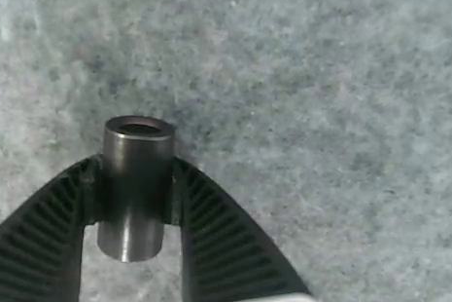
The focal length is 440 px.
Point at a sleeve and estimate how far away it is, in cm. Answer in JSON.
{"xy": [133, 202], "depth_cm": 11.2}
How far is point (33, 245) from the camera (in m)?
0.091
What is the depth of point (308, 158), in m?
0.126
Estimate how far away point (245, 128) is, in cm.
12.4
